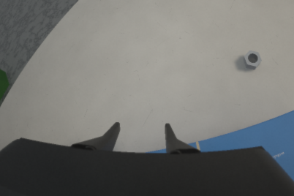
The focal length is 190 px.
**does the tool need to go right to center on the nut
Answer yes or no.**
Yes.

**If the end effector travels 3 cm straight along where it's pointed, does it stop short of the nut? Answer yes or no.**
Yes.

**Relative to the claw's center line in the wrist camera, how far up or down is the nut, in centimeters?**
4.4 cm up.

